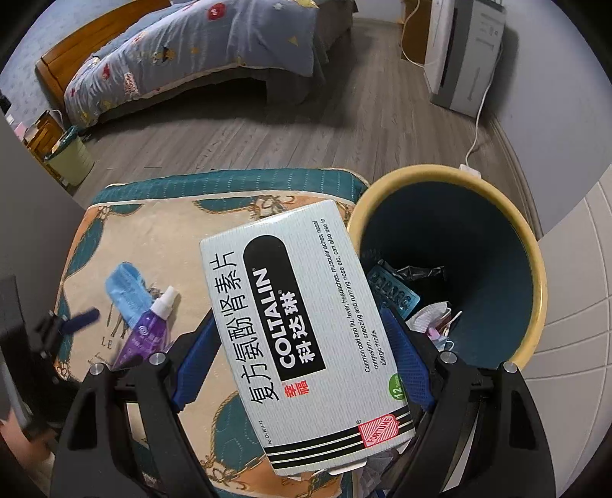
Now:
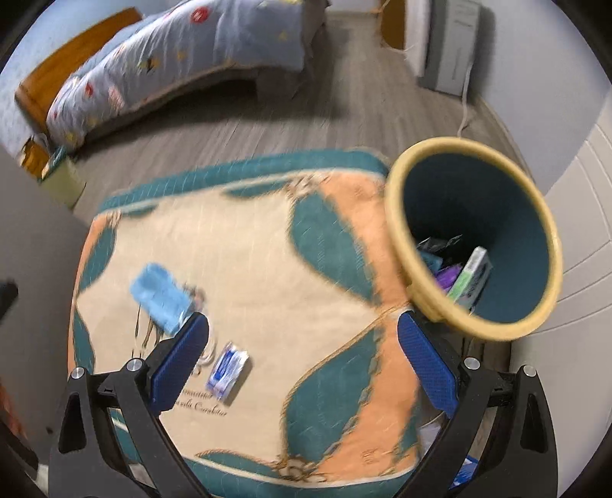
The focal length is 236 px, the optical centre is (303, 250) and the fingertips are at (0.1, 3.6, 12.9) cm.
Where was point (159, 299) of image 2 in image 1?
[127, 296]
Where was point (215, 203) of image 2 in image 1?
[189, 211]
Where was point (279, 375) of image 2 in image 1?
[217, 384]
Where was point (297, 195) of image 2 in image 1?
[260, 214]
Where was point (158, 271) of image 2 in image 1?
[130, 270]
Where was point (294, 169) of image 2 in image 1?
[263, 187]
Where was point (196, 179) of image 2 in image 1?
[177, 184]
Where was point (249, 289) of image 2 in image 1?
[204, 301]
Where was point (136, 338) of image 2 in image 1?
[107, 327]
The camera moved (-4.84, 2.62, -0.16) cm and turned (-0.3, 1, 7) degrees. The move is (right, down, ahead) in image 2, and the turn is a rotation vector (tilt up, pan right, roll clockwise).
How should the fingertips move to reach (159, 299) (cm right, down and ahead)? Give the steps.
Same point in image 1: (127, 296)
Lens distortion: too large to triangulate
Estimated depth ~ 21.9 cm
Right of the camera ~ -15.6 cm
Down from the camera ~ 5.3 cm
From the fingertips = (right, down, depth) - fingertips = (-15.6, 5.3, 21.9) - (0.1, 3.6, 12.9) = (-15.7, 1.7, 9.0) cm
Would the fingertips close on that exact spot? no
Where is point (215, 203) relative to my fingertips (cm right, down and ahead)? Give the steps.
Same point in image 1: (189, 211)
Lens distortion: too large to triangulate
Estimated depth ~ 27.9 cm
Right of the camera ~ -11.0 cm
Down from the camera ~ -6.0 cm
From the fingertips = (right, down, depth) - fingertips = (-11.0, -6.0, 27.9) - (0.1, 3.6, 12.9) = (-11.1, -9.6, 15.0) cm
Would the fingertips close on that exact spot? no
